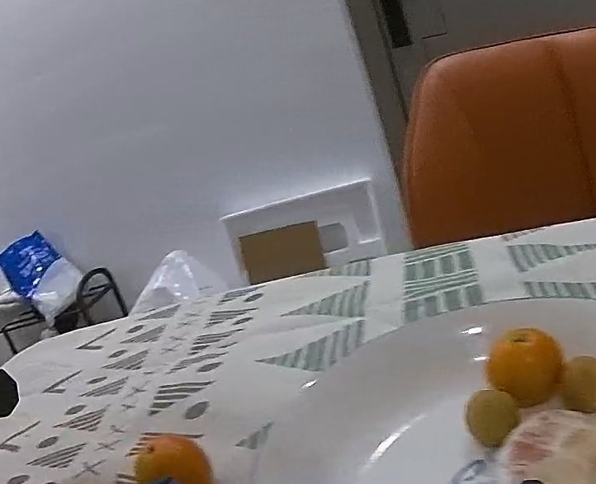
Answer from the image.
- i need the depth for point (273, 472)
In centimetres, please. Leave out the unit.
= 24.7
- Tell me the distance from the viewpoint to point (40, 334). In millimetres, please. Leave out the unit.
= 2046
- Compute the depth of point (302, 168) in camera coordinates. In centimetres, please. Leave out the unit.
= 178.3
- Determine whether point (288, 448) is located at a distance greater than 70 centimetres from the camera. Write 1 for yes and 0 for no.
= 0
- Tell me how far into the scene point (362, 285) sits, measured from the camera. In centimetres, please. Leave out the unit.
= 49.7
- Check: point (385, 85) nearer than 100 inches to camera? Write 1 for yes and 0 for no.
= 1
